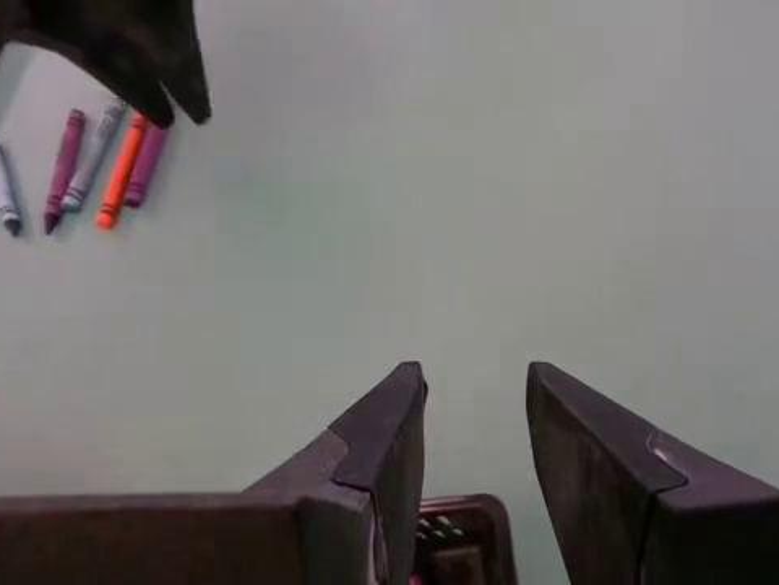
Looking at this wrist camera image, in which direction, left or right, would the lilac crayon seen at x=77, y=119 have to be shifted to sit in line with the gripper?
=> right
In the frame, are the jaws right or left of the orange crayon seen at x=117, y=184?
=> right
